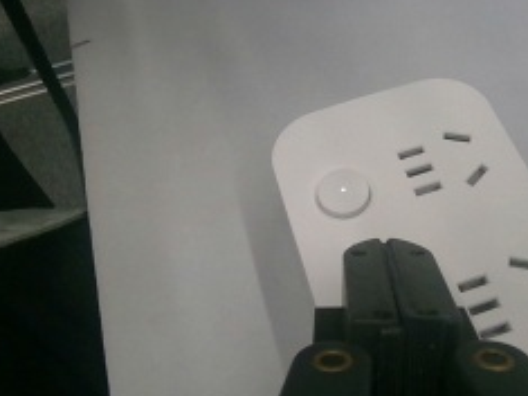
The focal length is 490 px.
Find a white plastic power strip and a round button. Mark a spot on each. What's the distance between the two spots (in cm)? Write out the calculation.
White plastic power strip: at (401, 165), depth ≈ 13.9 cm
Round button: at (344, 192), depth ≈ 13.5 cm
Difference in the image plane ≈ 1.8 cm
Depth difference = 13.9 - 13.5 = 0.4 cm
Total distance = √(difference in the image plane² + depth difference²) = √(1.8² + 0.4²) = 1.8 cm
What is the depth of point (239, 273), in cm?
16.3
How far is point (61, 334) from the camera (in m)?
0.230
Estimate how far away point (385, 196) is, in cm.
13.5
